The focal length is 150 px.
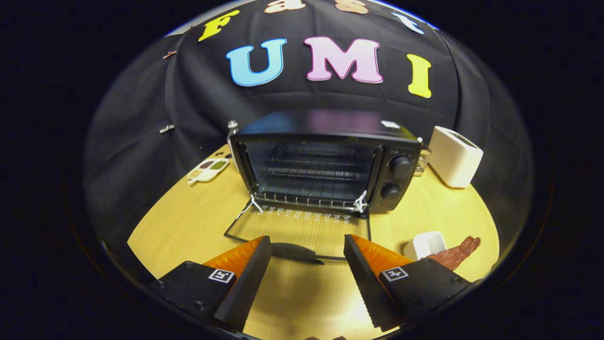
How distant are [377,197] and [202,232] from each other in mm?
386

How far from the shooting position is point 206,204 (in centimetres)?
34.7

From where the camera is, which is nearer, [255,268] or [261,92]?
[255,268]

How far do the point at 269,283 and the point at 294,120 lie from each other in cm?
35.0

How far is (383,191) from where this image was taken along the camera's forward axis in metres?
0.252

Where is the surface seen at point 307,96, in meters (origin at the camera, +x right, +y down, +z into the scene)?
(0.005, -0.411, 0.611)

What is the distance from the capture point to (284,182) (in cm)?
36.5

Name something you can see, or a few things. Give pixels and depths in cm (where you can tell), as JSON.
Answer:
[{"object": "food strip", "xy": [455, 255]}, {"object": "open toaster oven", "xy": [325, 161], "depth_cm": 41.1}]

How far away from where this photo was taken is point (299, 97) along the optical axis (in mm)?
615

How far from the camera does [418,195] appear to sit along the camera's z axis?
0.329 metres

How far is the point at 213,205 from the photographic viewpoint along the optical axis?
346mm

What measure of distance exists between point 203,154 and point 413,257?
1.034 metres

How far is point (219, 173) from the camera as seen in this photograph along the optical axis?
460 millimetres

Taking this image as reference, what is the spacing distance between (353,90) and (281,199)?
0.612m

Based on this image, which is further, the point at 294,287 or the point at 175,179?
the point at 175,179

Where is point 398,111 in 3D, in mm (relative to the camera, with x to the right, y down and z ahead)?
(447, -360, 585)

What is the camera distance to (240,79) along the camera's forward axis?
558 millimetres
